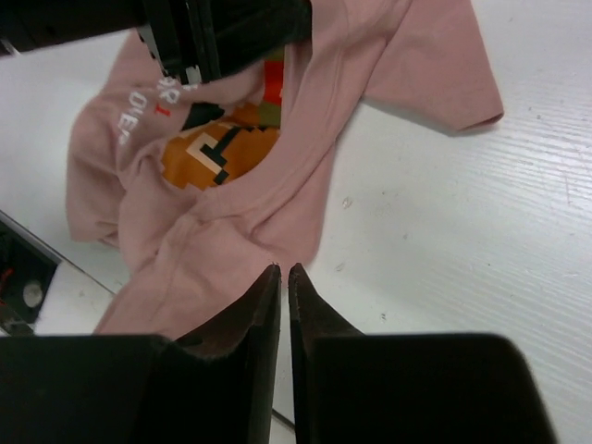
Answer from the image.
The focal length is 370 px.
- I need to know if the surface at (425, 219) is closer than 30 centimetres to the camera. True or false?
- true
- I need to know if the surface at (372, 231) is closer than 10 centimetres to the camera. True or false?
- false
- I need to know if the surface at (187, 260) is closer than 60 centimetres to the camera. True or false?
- true
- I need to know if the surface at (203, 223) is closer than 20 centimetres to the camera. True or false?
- false
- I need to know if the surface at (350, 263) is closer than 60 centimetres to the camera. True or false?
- true
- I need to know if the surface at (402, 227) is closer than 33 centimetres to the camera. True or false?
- true
